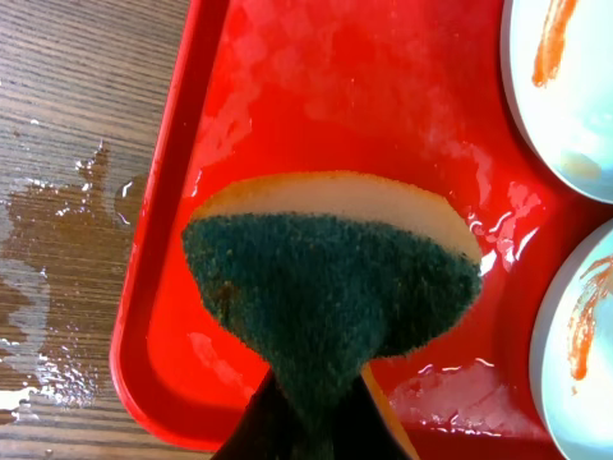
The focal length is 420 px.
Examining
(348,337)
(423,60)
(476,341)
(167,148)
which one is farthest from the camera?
(476,341)

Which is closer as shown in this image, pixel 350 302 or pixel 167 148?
pixel 350 302

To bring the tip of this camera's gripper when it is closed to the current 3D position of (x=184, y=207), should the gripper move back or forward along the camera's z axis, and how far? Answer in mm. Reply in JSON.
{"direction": "forward", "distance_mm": 95}

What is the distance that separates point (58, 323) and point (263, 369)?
0.319 ft

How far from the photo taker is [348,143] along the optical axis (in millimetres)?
204

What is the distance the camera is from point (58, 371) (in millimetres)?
191

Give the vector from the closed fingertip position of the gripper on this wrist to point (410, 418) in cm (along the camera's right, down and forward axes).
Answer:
(5.9, 7.5, 14.1)

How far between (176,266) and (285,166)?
69mm

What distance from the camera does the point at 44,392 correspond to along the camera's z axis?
7.50 inches

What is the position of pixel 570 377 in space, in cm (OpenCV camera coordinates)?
(16.8, 9.4, 25.7)

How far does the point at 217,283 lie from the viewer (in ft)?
0.253

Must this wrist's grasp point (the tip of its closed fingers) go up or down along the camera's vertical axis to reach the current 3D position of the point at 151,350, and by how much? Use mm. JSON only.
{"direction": "down", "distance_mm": 23}

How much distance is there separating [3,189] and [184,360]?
10.8cm

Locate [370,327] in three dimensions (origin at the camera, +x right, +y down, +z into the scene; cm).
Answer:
(1.2, 1.8, 7.4)

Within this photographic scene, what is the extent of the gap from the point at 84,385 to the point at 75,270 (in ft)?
0.181

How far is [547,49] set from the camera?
0.213 m

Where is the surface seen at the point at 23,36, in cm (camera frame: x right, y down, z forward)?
(-11.4, -7.8, 16.9)

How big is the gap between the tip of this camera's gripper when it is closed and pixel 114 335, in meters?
0.118

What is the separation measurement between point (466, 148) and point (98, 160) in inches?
7.08

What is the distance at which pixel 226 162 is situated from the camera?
192 millimetres

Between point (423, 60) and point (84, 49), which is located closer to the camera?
point (84, 49)

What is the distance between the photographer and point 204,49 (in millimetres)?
177

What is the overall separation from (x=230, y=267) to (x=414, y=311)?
3.5cm

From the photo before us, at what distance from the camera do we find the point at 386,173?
0.210 metres

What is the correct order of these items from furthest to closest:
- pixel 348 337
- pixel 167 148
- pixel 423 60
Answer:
pixel 423 60 → pixel 167 148 → pixel 348 337

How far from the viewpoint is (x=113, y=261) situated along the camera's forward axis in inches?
7.43

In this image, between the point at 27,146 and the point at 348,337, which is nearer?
the point at 348,337
